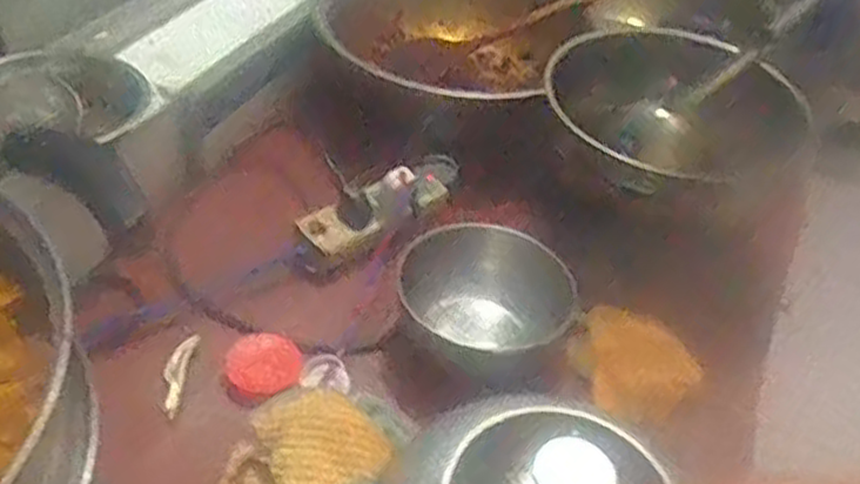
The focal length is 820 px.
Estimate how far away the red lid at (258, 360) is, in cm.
66.2
